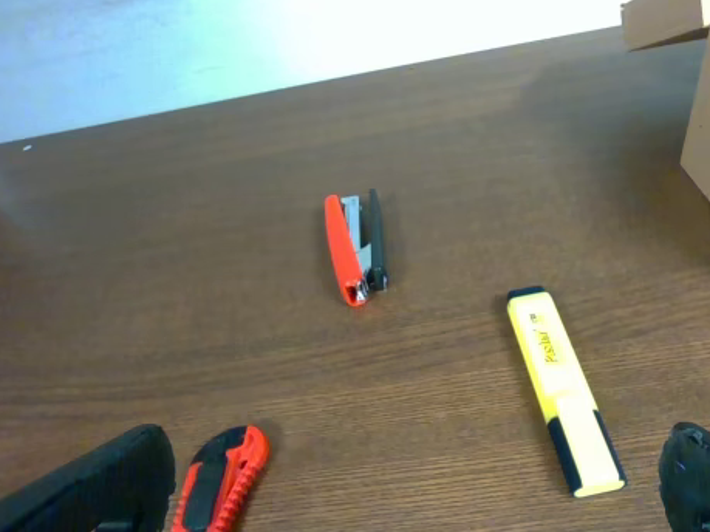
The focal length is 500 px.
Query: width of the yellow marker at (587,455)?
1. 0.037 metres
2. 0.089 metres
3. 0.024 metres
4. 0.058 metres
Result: 3.
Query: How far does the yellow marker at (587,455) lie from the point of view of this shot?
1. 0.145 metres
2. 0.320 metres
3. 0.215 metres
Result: 3.
